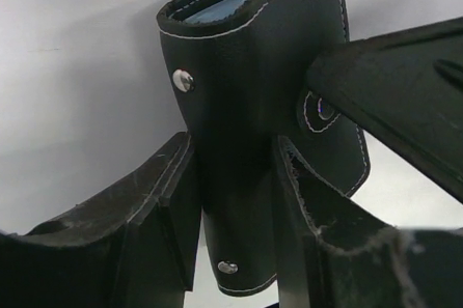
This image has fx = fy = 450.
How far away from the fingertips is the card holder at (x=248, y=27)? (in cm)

4.6cm

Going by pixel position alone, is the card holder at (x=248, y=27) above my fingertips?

yes

